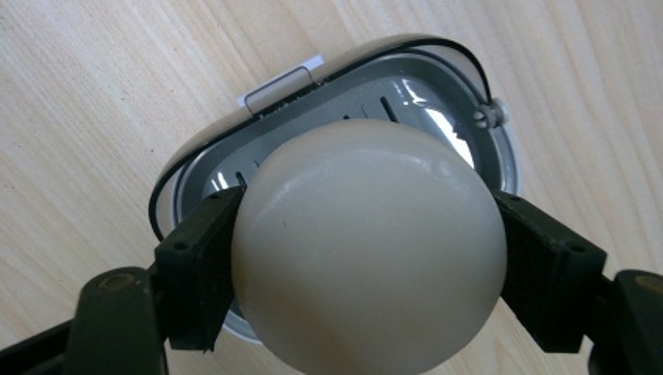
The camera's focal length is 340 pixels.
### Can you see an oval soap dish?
yes

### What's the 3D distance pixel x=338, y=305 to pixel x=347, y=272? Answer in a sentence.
Measured point to point, pixel x=338, y=305 and pixel x=347, y=272 are 8 mm apart.

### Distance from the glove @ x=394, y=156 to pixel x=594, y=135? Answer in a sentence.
I can't answer that: there isn't a glove in the photo.

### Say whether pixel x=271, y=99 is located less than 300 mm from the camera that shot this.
yes

